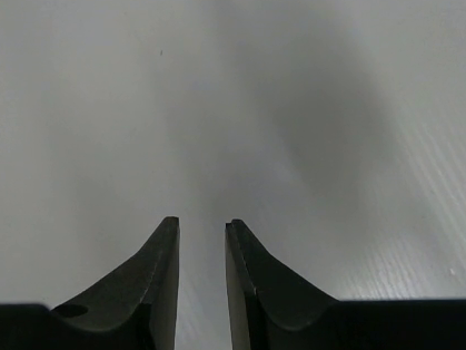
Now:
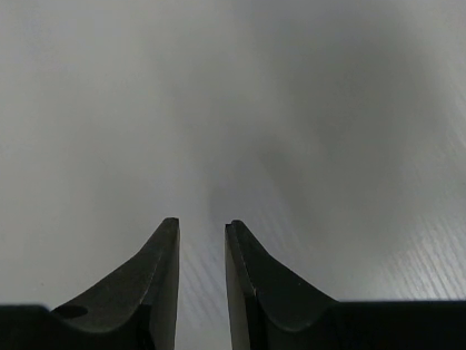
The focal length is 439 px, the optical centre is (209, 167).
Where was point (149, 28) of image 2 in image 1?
[158, 79]
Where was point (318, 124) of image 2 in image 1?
[298, 171]
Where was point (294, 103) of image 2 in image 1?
[278, 152]
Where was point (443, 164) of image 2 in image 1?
[397, 210]
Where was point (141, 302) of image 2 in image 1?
on the gripper
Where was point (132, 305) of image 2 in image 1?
on the gripper
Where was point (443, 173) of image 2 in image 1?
[397, 217]
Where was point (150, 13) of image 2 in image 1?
[159, 67]
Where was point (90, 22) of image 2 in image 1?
[105, 69]
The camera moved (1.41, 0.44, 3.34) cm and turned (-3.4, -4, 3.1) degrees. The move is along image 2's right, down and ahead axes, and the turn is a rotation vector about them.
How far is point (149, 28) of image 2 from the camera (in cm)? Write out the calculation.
In image 1: (158, 79)
Lens distortion: small
Corrected for the turn = (158, 79) rotated by (3.4, 4, -3.1) degrees = (183, 54)
Shift in x = 183 − 149 = 34 px
Pixels from centre = 183 − 209 = -26 px
Depth = (focal length × move right − pixels from centre × move ahead) / shift = (439 × 1.41 − (-26) × 3.34) / 34 = (618.99 − (-86.84)) / 34 = 705.83 / 34 = 20.8 cm
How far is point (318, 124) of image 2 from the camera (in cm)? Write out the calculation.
In image 1: (298, 171)
Lens distortion: small
Corrected for the turn = (298, 171) rotated by (3.4, 4, -3.1) degrees = (330, 139)
Shift in y = 139 − 124 = 15 px
Pixels from centre = 139 − 167 = -28 px
Depth = (focal length × move down − pixels from centre × move ahead) / shift = (439 × 0.44 − (-28) × 3.34) / 15 = (193.16 − (-93.52)) / 15 = 286.68 / 15 = 19.1 cm
